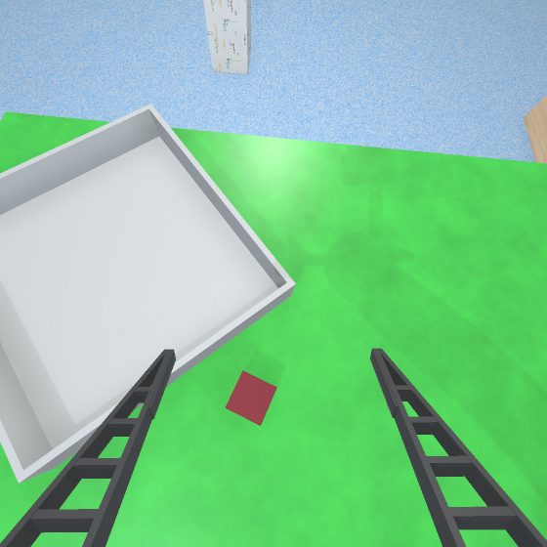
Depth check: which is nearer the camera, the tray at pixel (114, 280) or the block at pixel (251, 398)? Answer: The block
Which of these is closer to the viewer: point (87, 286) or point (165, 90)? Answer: Point (87, 286)
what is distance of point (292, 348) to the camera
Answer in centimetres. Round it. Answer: Around 36cm
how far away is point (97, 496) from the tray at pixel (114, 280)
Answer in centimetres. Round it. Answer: Around 22cm
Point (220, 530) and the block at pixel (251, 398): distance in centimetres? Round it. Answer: Around 13cm
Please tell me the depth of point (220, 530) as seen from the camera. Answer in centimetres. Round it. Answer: Around 30cm
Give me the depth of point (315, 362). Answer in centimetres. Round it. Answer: Around 35cm
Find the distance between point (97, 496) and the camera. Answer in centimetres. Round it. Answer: Around 30cm
